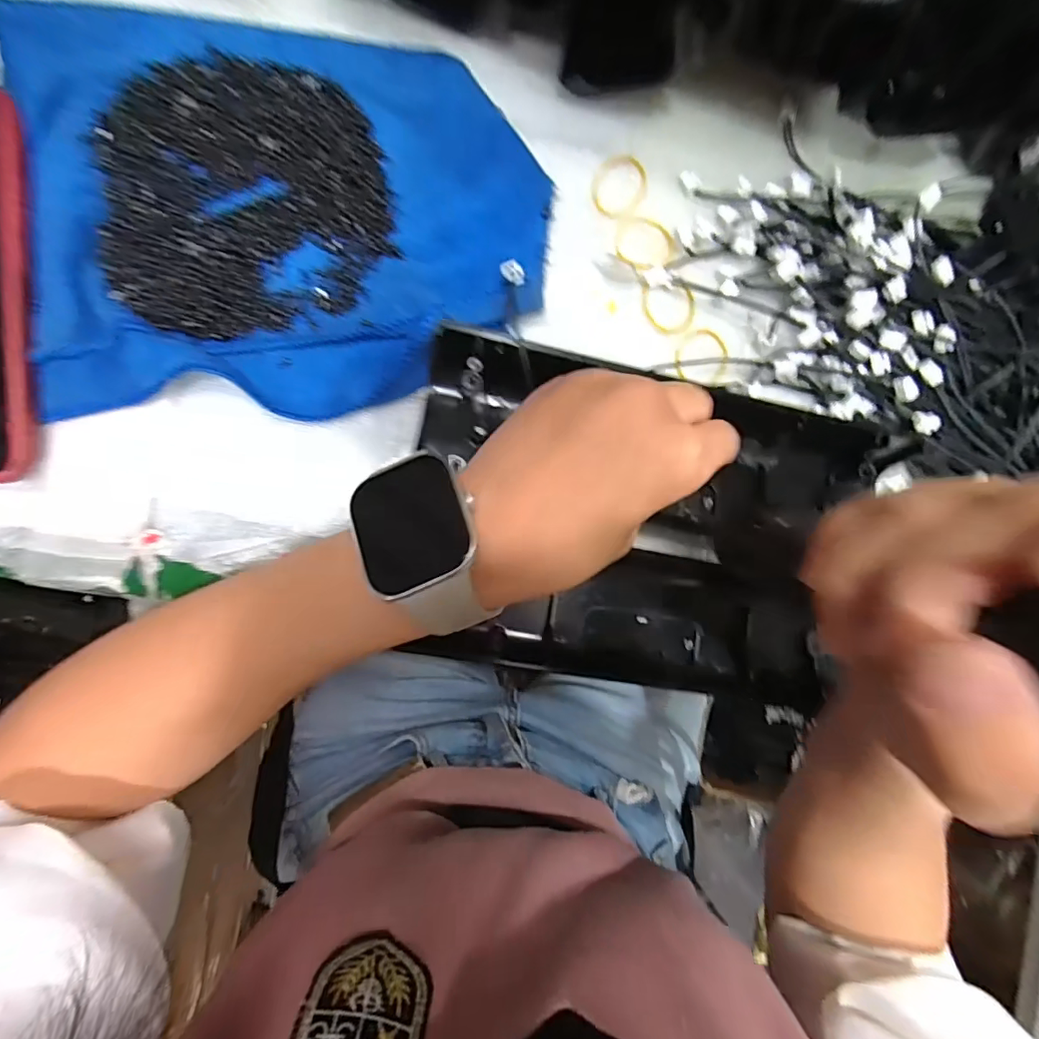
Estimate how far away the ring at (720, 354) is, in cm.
27.8
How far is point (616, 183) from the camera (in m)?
0.265
